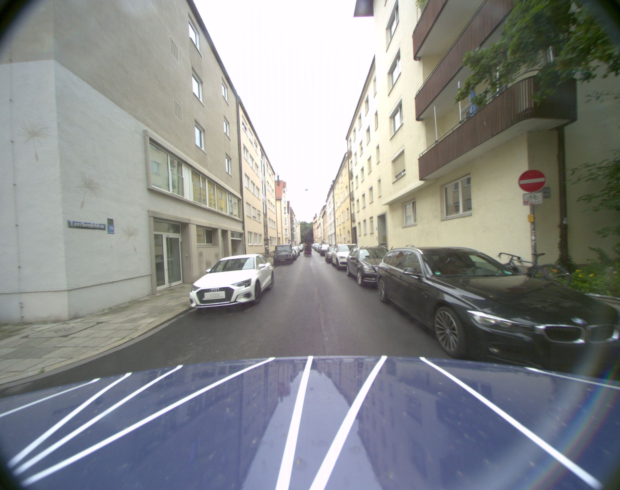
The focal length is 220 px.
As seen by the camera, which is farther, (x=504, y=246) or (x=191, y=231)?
(x=191, y=231)

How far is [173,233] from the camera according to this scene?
1021cm

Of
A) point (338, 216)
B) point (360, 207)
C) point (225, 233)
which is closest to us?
point (225, 233)

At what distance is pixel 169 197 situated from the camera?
29.1 ft

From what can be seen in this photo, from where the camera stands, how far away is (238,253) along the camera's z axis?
18633 mm

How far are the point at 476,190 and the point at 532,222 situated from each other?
2.46 meters

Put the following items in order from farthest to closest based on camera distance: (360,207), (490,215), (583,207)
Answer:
(360,207) → (490,215) → (583,207)

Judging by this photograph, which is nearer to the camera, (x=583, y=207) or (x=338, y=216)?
(x=583, y=207)

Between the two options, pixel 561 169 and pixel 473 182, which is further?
pixel 473 182

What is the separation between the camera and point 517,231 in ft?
20.4

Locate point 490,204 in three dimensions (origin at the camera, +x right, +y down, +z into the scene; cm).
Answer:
(584, -138, 708)

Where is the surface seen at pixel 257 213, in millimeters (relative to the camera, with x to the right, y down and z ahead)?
(-6034, -3801, 24710)

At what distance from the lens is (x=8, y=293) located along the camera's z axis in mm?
5079

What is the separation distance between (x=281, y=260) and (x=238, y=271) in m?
12.1

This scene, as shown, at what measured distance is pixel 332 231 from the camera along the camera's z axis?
54.9 metres

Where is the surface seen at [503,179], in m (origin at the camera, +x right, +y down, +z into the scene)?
(5.80, -2.06, 6.57)

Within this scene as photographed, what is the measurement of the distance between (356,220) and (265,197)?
13085 mm

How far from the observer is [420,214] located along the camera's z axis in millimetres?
11421

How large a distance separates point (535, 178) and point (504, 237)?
1832mm

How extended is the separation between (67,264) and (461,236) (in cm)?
1218

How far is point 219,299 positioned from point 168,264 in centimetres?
507

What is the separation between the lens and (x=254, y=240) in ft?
74.2

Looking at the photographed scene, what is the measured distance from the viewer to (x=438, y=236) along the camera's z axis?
10.00 metres
